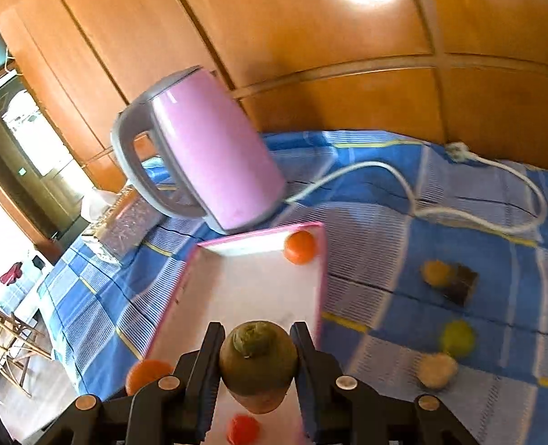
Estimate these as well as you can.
Please tell me the depth of the spot at pixel (291, 196) as seen from the camera.

approximately 43 cm

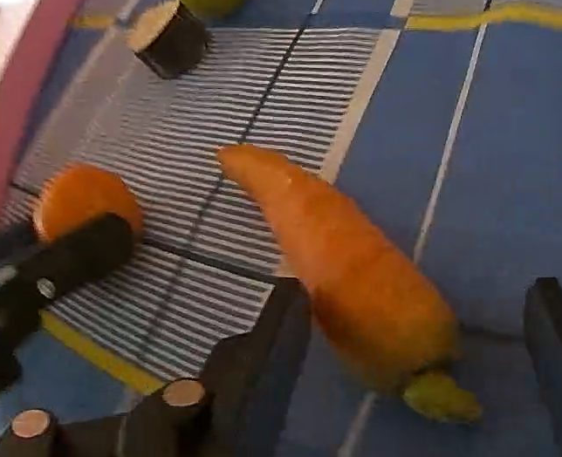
Please tell me the depth of the spot at pixel (271, 376) as seen from the camera.

approximately 10 cm

